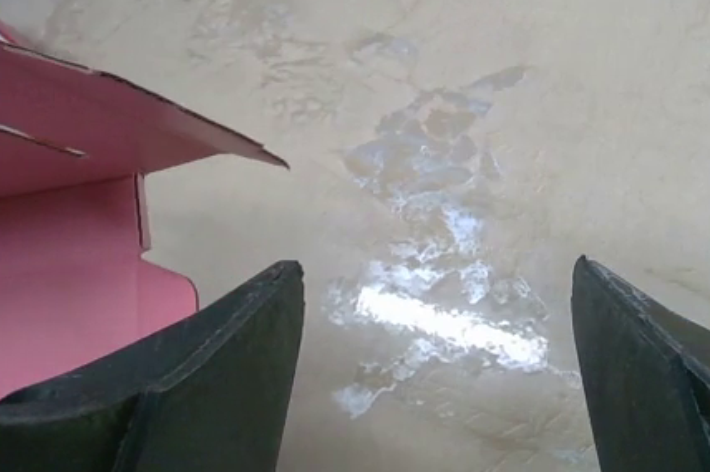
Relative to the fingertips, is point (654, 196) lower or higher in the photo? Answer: Higher
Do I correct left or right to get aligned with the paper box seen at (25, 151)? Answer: Left
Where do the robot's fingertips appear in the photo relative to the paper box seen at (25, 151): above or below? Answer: Below
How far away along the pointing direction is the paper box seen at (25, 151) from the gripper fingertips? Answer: 1.3 inches
